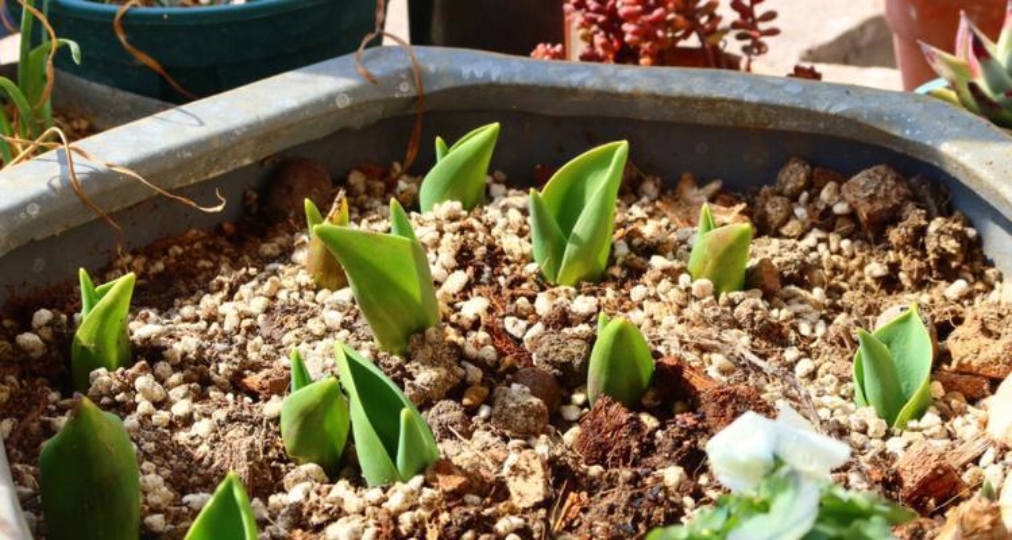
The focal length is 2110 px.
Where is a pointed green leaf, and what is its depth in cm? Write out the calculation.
Pixel: (580, 212)
Opposite edges: (559, 284), (603, 145)
Size in pixels = √((603 - 559)² + (284 - 145)²) = 146 px
Actual size ≈ 7.0 cm
Distance = focal length × actual size / size in pixels = 2110 × 7.0 / 146 = 101.2 cm
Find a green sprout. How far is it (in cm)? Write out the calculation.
Pixel: (386, 278)
Opposite edges: (362, 230), (416, 332)
Size in pixels = √((416 - 362)² + (332 - 230)²) = 115 px
Actual size ≈ 5.1 cm
Distance = focal length × actual size / size in pixels = 2110 × 5.1 / 115 = 93.6 cm
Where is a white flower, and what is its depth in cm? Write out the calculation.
Pixel: (771, 446)
Opposite edges: (706, 452), (848, 446)
Size in pixels = √((848 - 706)² + (452 - 446)²) = 142 px
Actual size ≈ 4.6 cm
Distance = focal length × actual size / size in pixels = 2110 × 4.6 / 142 = 68.4 cm
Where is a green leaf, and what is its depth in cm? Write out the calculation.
Pixel: (383, 423)
Opposite edges: (342, 343), (410, 477)
Size in pixels = √((410 - 342)² + (477 - 343)²) = 150 px
Actual size ≈ 6.1 cm
Distance = focal length × actual size / size in pixels = 2110 × 6.1 / 150 = 85.8 cm
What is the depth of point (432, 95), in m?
1.108
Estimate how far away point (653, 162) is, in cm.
111.4
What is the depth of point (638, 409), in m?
0.934
